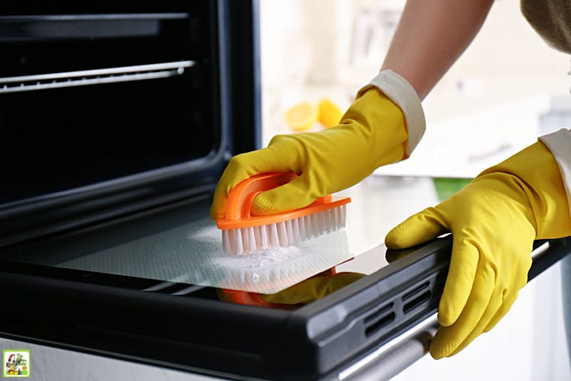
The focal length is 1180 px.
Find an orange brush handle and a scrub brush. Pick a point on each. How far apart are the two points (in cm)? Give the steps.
Orange brush handle: pixel (257, 187), depth ≈ 132.5 cm
Scrub brush: pixel (278, 223), depth ≈ 130.5 cm
Difference in the image plane ≈ 4.6 cm
Depth difference = 132.5 - 130.5 = 2.0 cm
Total distance = √(difference in the image plane² + depth difference²) = √(4.6² + 2.0²) = 5.0 cm
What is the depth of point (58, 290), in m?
1.151
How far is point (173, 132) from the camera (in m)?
1.695
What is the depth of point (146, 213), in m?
1.496
